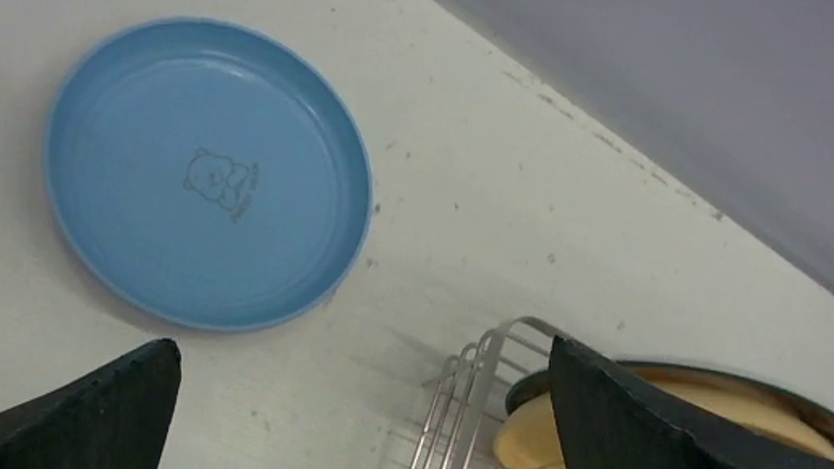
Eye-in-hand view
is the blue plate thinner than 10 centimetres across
No

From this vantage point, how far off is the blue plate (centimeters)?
40.3 centimetres

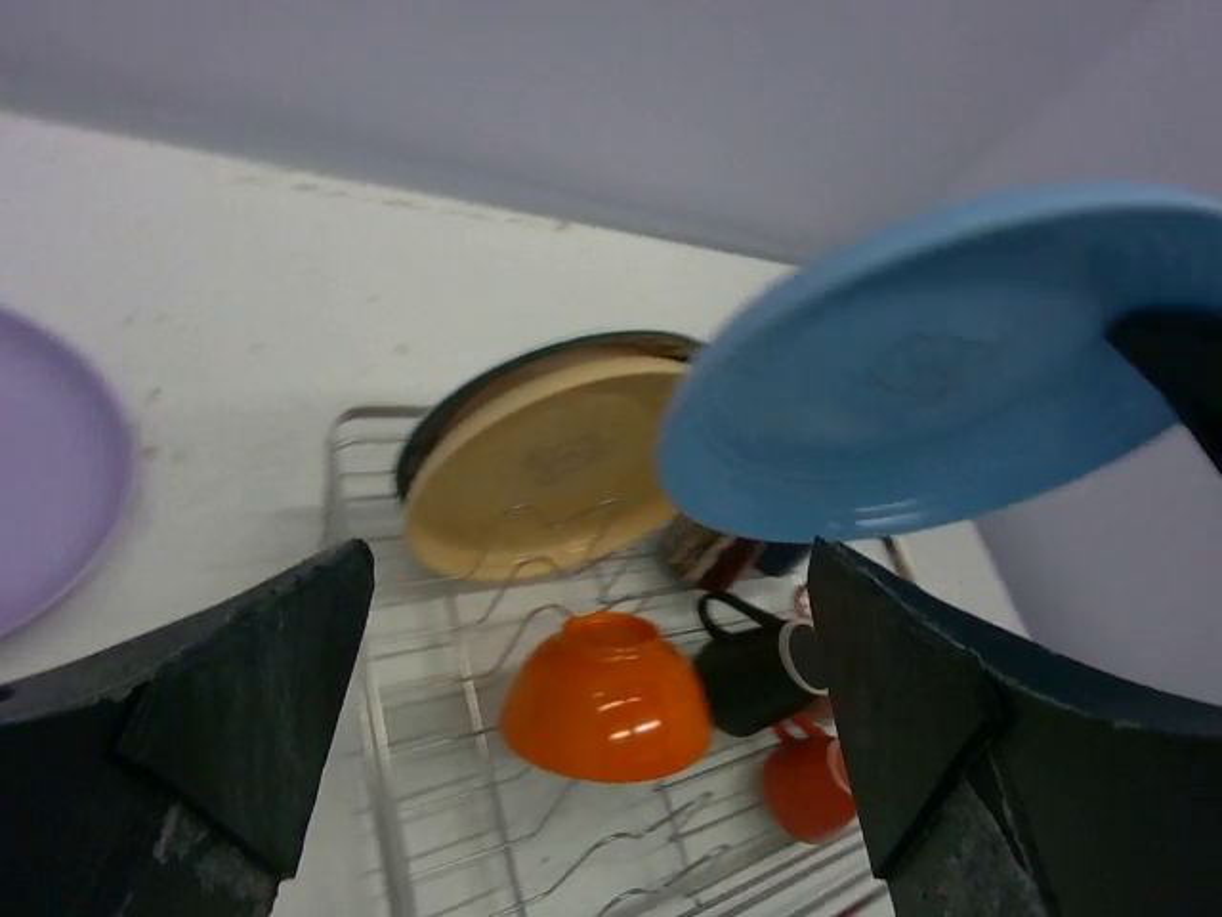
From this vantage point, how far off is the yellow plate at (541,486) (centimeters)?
43.0 centimetres

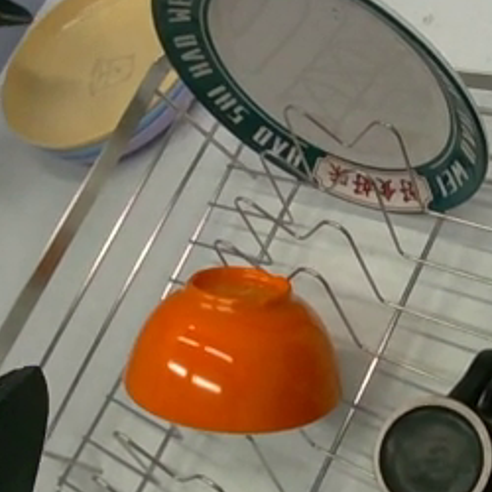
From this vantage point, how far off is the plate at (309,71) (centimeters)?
41.1 centimetres

